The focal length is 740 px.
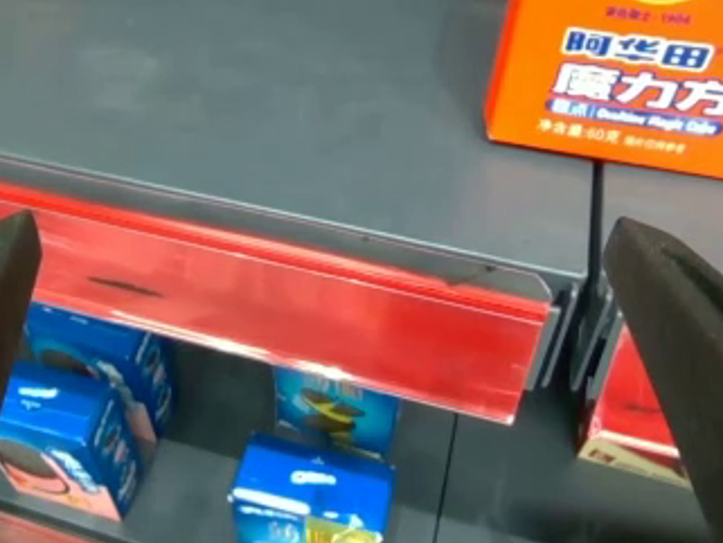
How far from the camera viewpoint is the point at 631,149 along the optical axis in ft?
0.768

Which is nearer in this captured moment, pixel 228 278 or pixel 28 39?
pixel 228 278

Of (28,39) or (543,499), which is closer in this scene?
(28,39)

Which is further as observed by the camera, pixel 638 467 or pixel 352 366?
pixel 638 467

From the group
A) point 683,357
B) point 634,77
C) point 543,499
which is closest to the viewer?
point 683,357

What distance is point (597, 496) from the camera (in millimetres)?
620

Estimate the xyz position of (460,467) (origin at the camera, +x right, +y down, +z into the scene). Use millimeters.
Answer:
(80, 163, 629)

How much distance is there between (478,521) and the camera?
603mm

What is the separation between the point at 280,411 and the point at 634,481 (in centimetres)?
29.4

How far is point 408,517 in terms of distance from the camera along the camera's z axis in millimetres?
602

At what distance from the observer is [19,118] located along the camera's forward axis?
24.6 cm

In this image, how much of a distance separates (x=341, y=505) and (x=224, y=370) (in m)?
0.231

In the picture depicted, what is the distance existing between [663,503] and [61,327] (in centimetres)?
48.9

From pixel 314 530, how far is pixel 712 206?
33.4 cm

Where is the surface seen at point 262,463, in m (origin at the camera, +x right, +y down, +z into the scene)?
(-0.066, 0.125, 0.479)

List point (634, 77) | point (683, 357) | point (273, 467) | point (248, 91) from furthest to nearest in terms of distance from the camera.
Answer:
point (273, 467) > point (248, 91) > point (634, 77) > point (683, 357)

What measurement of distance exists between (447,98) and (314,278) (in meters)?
0.087

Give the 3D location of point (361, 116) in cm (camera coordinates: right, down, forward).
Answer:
(-0.1, -5.3, 25.2)

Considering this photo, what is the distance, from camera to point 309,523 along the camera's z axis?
1.533 feet

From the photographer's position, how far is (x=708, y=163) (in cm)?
23.3

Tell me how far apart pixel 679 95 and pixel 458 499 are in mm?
459

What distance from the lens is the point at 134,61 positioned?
26.8 centimetres

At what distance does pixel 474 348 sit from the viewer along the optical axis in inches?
8.58
